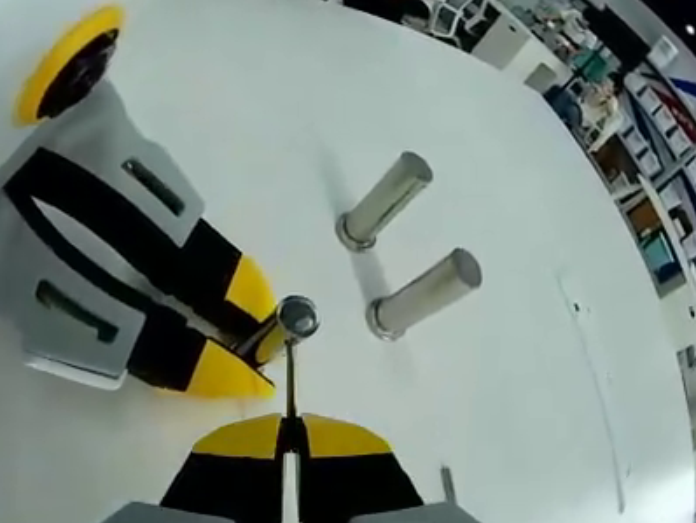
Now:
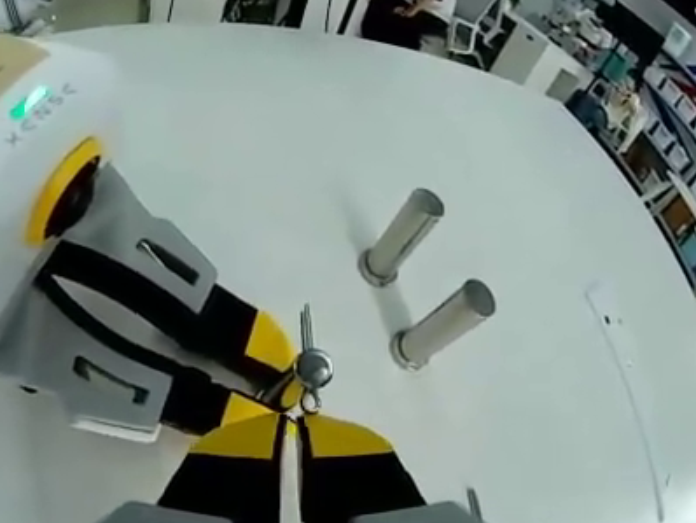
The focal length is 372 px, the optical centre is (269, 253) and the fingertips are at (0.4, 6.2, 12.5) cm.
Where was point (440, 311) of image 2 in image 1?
[420, 281]
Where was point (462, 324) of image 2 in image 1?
[443, 296]
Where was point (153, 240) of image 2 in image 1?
[140, 162]
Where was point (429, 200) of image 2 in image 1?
[419, 164]
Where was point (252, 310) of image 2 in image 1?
[236, 252]
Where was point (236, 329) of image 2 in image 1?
[218, 270]
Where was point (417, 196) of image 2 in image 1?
[406, 159]
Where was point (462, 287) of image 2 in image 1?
[448, 256]
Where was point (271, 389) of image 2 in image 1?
[247, 340]
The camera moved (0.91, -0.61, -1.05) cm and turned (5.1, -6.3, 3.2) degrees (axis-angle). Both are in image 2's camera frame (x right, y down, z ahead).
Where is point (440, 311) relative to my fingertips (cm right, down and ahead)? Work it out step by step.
In image 1: (420, 281)
Lens distortion: too large to triangulate
Depth ≈ 16.1 cm
Right of the camera ≈ 8.1 cm
Down from the camera ≈ 2.8 cm
From the fingertips = (right, down, depth) - fingertips = (8.1, 2.8, 16.1) - (0.4, 6.2, 12.5) = (7.7, -3.4, 3.6) cm
Is that point where the fingertips would close? no
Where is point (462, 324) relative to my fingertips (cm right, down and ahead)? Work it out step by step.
In image 1: (443, 296)
Lens distortion: too large to triangulate
Depth ≈ 14.8 cm
Right of the camera ≈ 8.6 cm
Down from the camera ≈ 3.2 cm
From the fingertips = (right, down, depth) - fingertips = (8.6, 3.2, 14.8) - (0.4, 6.2, 12.5) = (8.2, -3.0, 2.3) cm
Is that point where the fingertips would close? no
